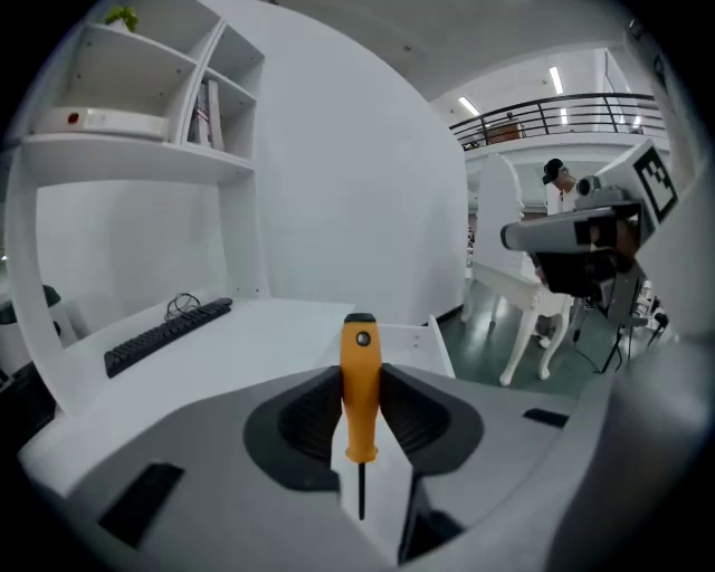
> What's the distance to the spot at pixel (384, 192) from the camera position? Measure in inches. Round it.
40 inches
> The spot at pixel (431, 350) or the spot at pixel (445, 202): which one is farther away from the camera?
the spot at pixel (445, 202)
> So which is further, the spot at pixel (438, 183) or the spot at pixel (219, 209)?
the spot at pixel (438, 183)
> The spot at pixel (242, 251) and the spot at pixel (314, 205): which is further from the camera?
the spot at pixel (314, 205)
